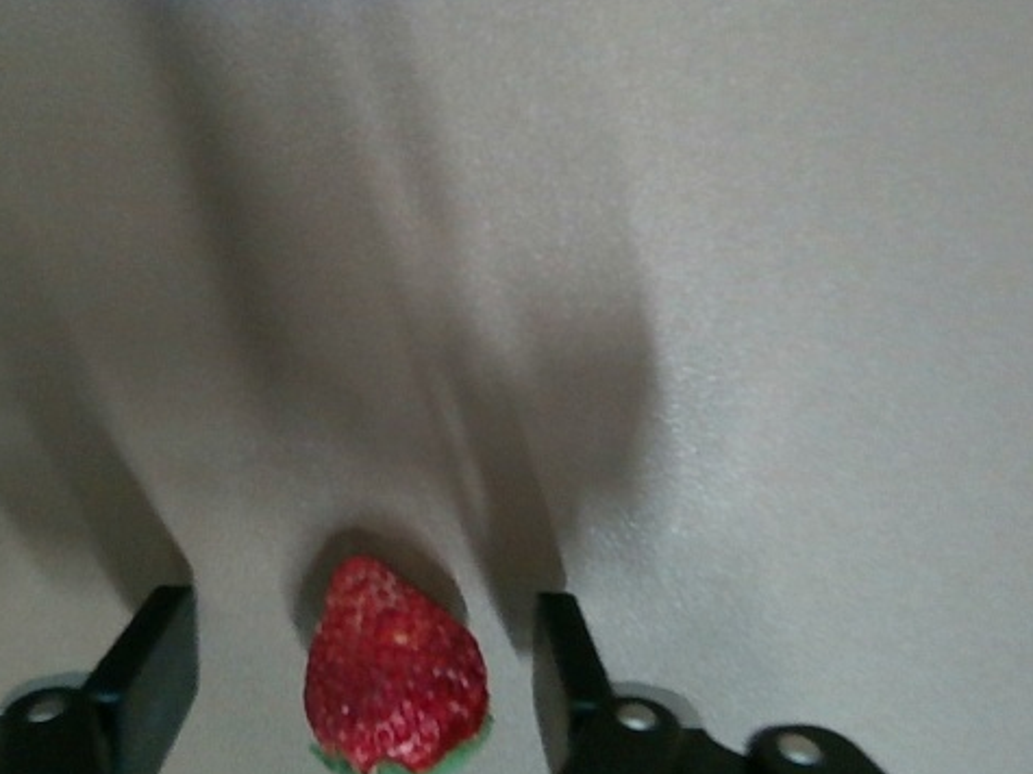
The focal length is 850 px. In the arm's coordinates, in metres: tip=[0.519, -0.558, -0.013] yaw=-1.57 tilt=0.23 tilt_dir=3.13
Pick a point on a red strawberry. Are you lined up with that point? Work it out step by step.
Red strawberry: at (392, 690)
Going straight down, the gripper lands at: (364, 660)
Gap right in the image ≈ 0.007 m
Gap up in the image ≈ 0.017 m (measured parallel to the ground, though from here the point appears below the landing spot)
Image right, in the arm's axes = (cos(yaw), sin(yaw)) = (cos(-1.57), sin(-1.57)) = (0.001, -1.000)
Image up, in the arm's axes = (-sin(yaw), cos(yaw)) = (1.000, 0.001)
Move = gap right × image right + gap up × image up = 0.007 × (0.001, -1.000) + 0.017 × (1.000, 0.001) = (0.017, -0.007) m
New position = tip + move = (0.519, -0.558) + (0.017, -0.007) = (0.536, -0.565) m
Distance to move = √(0.017² + (-0.007)²) = 0.018 m
Lined up (within 0.02 m)? 0.018 < 0.02, so yes
